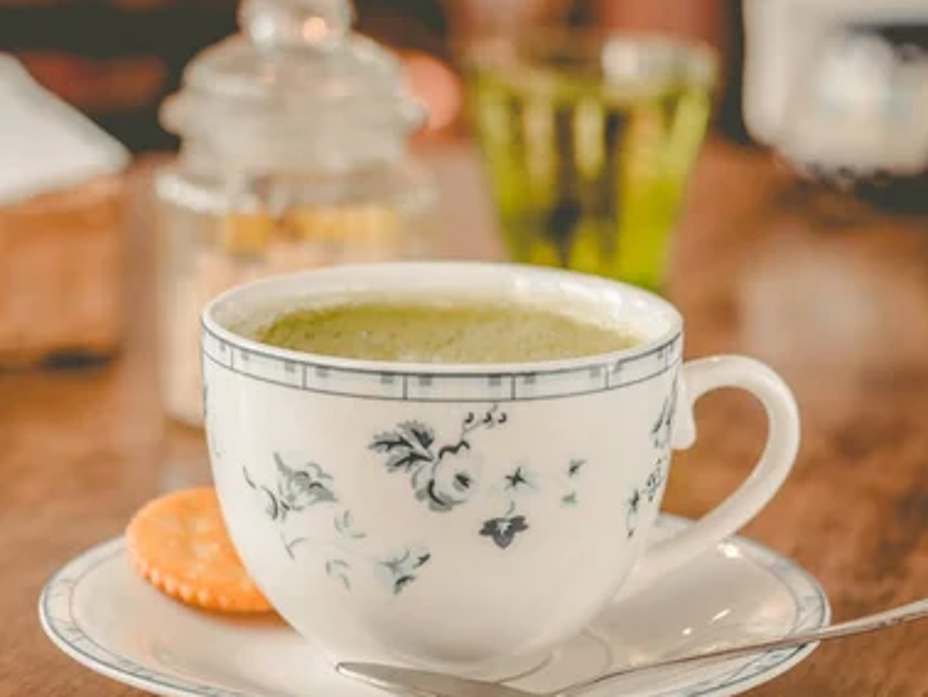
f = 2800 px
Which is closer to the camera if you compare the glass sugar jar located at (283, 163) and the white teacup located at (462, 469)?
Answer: white teacup
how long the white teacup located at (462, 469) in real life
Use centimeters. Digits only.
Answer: 11
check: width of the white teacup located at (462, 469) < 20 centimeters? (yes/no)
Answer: Yes
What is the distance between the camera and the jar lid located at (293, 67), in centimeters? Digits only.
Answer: 74
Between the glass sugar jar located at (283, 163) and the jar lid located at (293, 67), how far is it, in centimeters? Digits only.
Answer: 3
